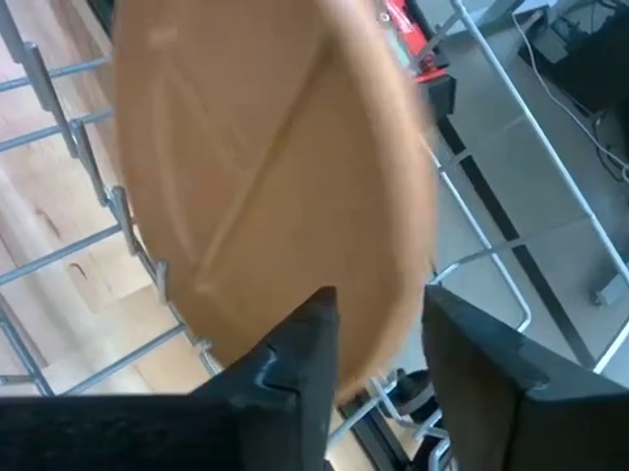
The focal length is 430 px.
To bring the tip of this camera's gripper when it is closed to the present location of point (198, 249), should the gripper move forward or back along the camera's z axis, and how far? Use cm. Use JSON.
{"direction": "forward", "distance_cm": 8.0}

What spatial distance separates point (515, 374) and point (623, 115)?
236.4 cm

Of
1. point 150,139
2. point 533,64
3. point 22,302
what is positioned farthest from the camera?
point 533,64

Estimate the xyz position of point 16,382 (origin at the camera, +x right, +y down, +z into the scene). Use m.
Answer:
(-0.161, 0.080, 0.246)

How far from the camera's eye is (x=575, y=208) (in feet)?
5.397

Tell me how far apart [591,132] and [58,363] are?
2129 millimetres

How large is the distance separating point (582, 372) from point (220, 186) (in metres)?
0.137

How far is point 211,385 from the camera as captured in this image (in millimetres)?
63

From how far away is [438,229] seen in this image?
1378 millimetres

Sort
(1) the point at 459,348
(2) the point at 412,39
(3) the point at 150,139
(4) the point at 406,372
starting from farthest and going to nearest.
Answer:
(2) the point at 412,39 > (4) the point at 406,372 > (3) the point at 150,139 > (1) the point at 459,348

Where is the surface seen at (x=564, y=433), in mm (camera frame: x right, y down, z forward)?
(29, 23, 46)

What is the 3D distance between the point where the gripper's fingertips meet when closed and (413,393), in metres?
0.215

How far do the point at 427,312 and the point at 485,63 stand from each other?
6.141 ft

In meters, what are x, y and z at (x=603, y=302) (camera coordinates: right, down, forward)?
(1.083, 0.254, 1.504)

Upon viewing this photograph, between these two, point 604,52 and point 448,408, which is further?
point 604,52

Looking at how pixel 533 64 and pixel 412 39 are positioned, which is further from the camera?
pixel 533 64

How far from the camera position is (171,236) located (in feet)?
0.645

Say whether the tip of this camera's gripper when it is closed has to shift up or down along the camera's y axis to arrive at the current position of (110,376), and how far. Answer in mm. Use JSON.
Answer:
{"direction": "down", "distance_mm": 65}

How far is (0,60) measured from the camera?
0.947ft

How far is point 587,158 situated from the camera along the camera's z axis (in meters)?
1.743

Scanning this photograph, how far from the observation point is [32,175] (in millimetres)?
277

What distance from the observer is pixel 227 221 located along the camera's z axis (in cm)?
17.0

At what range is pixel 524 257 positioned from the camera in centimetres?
148.2

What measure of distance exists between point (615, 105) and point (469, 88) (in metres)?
0.700

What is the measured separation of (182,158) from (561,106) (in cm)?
203.3

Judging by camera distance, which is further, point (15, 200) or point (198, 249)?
point (15, 200)

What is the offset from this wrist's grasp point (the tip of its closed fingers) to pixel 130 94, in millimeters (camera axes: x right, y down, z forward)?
(-94, -74, 69)
